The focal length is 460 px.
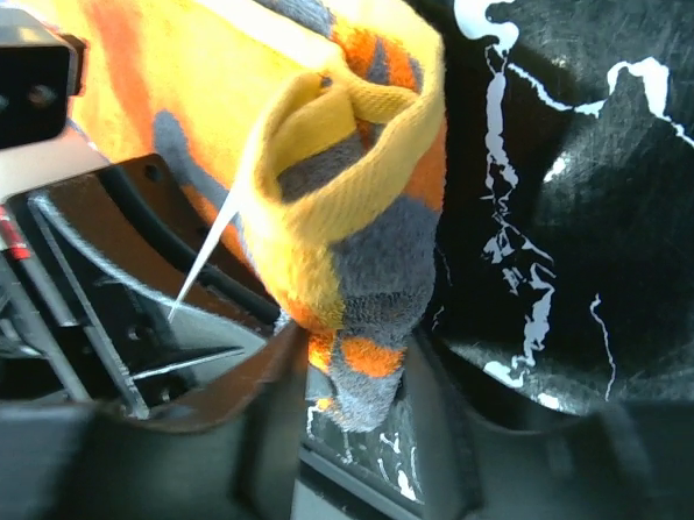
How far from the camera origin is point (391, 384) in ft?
0.489

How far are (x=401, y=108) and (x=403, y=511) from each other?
194 millimetres

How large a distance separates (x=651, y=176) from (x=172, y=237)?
0.525 feet

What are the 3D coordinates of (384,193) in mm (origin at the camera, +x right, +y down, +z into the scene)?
(8, -14, 96)

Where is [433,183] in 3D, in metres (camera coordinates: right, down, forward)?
(0.020, -0.018, 0.105)

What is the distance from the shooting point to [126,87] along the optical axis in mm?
223

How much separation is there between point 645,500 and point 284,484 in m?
0.086

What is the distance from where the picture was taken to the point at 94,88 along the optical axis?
245 mm

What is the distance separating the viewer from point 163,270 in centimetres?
17.2

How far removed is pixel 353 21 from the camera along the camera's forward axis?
0.395ft

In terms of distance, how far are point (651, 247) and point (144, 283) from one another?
15.4cm

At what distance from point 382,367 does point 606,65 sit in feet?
0.313

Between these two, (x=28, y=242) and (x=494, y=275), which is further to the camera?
(x=28, y=242)

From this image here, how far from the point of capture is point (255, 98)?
158 millimetres

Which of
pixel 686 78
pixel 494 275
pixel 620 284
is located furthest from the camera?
pixel 494 275

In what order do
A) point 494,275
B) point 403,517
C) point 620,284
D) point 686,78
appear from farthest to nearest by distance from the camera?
1. point 403,517
2. point 494,275
3. point 620,284
4. point 686,78

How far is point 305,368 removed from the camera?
0.136m

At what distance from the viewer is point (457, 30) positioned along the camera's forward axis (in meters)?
0.106

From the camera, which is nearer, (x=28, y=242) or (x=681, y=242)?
(x=681, y=242)

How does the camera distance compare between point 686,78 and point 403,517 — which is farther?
point 403,517

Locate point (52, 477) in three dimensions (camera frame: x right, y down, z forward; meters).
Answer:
(-0.021, 0.016, 0.033)

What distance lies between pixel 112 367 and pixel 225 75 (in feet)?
0.394

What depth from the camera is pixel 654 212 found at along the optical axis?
90 millimetres
